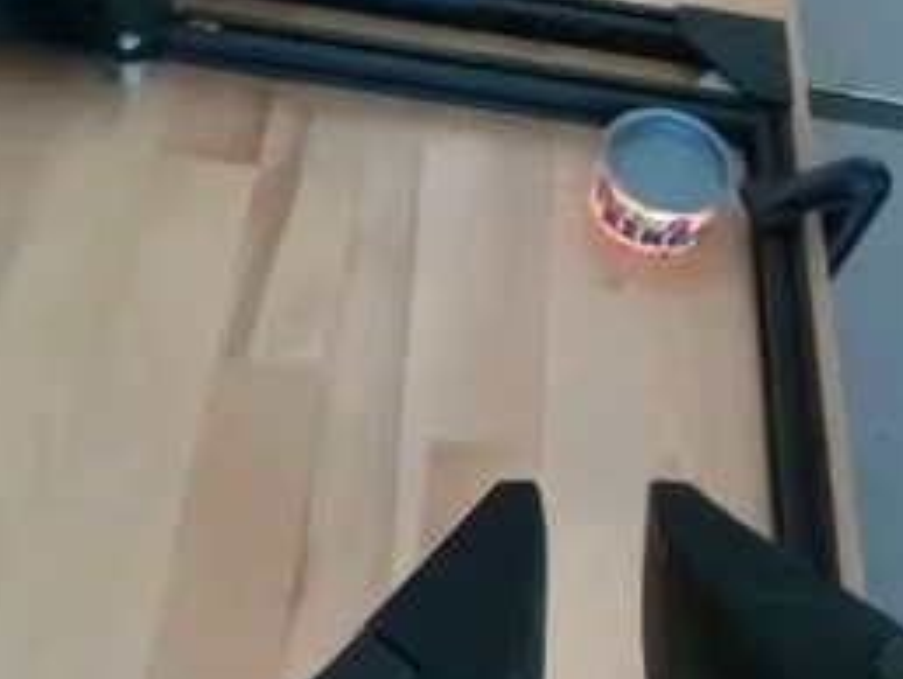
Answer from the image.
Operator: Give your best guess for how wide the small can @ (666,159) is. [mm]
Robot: 61 mm.
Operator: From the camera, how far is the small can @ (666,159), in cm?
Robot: 53.9 cm.
